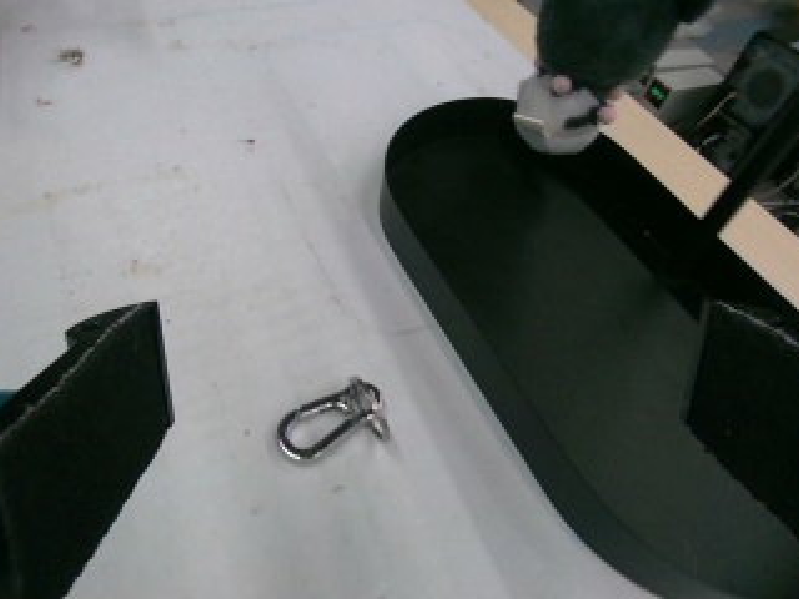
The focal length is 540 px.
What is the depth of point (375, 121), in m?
0.370
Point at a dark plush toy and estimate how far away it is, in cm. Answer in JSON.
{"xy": [602, 38], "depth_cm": 25.0}
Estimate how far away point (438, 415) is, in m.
0.243
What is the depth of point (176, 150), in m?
0.330
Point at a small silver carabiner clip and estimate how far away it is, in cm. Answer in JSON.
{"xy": [358, 403], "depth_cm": 23.5}
